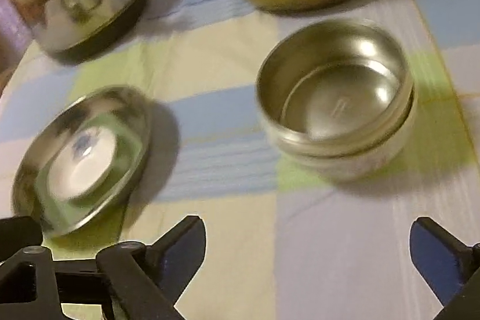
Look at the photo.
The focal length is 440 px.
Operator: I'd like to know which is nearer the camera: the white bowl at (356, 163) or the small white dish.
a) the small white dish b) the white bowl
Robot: b
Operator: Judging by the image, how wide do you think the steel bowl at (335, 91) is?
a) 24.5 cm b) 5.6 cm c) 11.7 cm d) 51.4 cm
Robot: c
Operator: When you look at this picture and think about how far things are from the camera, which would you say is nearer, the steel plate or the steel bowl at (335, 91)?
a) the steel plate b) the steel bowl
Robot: b
